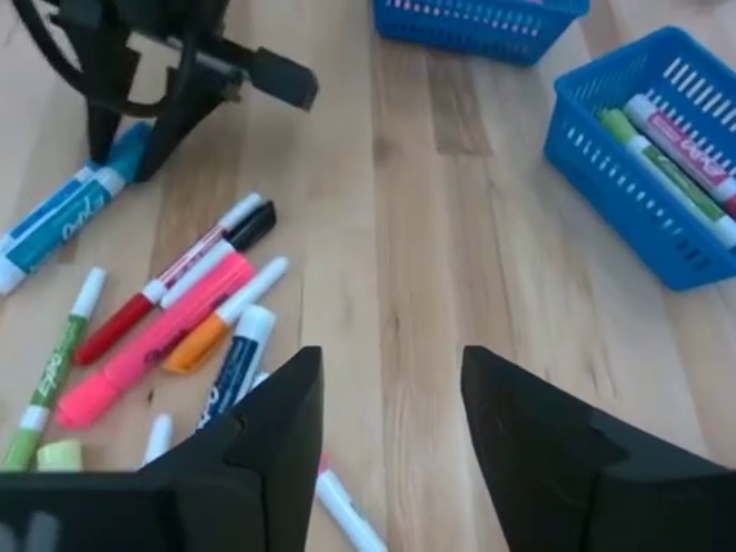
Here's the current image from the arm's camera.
how much further does the gripper need to advance to be level with the green-and-white marker near 26,438
A rough figure will do. About 10 centimetres, forward only.
teleop check: sideways distance from claw to the green-and-white marker near 26,438? A rough figure will do. About 16 centimetres left, I think.
in gripper-cam coordinates, is the green-and-white marker near 26,438 an up move or a down move? Camera frame says down.
